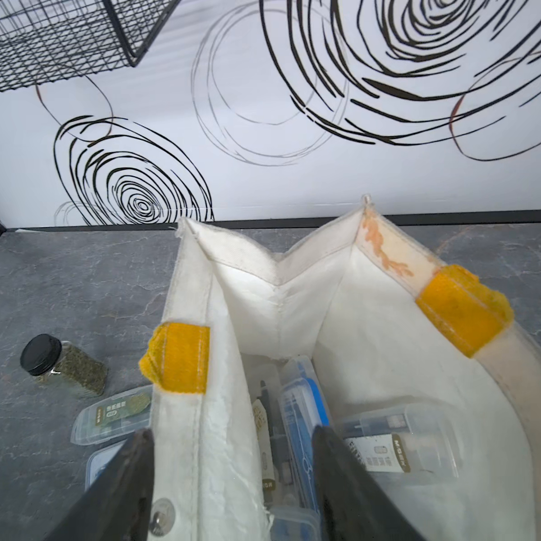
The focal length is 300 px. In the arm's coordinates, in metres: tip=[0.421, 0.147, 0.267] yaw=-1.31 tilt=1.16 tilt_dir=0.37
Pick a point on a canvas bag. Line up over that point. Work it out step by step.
Canvas bag: at (324, 301)
Where the gripper would land: (292, 497)
Offset right in the image ≈ 0.048 m
Offset up in the image ≈ 0.131 m
Image right, in the arm's axes = (cos(yaw), sin(yaw)) = (cos(-1.31), sin(-1.31)) = (0.258, -0.966)
Image up, in the arm's axes = (-sin(yaw), cos(yaw)) = (0.966, 0.258)
Move = offset right · image right + offset up · image up = 0.048 · (0.258, -0.966) + 0.131 · (0.966, 0.258) = (0.139, -0.013) m
New position = tip + move = (0.421, 0.147) + (0.139, -0.013) = (0.560, 0.134) m
Distance to move = √(0.139² + (-0.013)²) = 0.140 m
Lined up already (within 0.02 m)? 0.140 ≥ 0.02, so no
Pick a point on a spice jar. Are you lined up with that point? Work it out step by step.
Spice jar: at (54, 359)
Where the gripper would land: (292, 497)
Offset right in the image ≈ -0.251 m
Offset up in the image ≈ 0.119 m
Image right, in the arm's axes = (cos(yaw), sin(yaw)) = (cos(-1.31), sin(-1.31)) = (0.258, -0.966)
Image up, in the arm's axes = (-sin(yaw), cos(yaw)) = (0.966, 0.258)
Move = offset right · image right + offset up · image up = -0.251 · (0.258, -0.966) + 0.119 · (0.966, 0.258) = (0.050, 0.273) m
New position = tip + move = (0.421, 0.147) + (0.050, 0.273) = (0.471, 0.420) m
Distance to move = √(0.050² + 0.273²) = 0.278 m
Lined up (within 0.02 m)? 0.278 ≥ 0.02, so no
